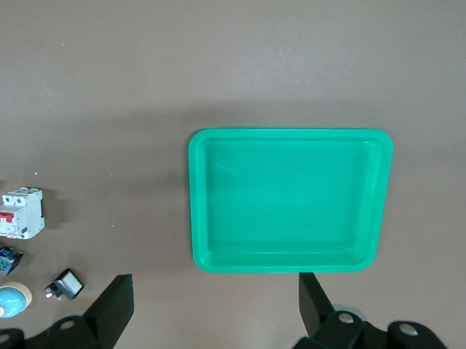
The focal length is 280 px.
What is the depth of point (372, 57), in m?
0.44
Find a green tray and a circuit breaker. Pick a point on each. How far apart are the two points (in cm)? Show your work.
Green tray: pixel (287, 200), depth ≈ 50.4 cm
Circuit breaker: pixel (22, 219), depth ≈ 45.5 cm
Gap in the image plane ≈ 44.1 cm
Depth gap = 50.4 - 45.5 = 4.9 cm
Total distance = √(gap in the image plane² + depth gap²) = √(44.1² + 4.9²) = 44.4 cm
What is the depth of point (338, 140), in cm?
47.1
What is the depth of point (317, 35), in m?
0.43
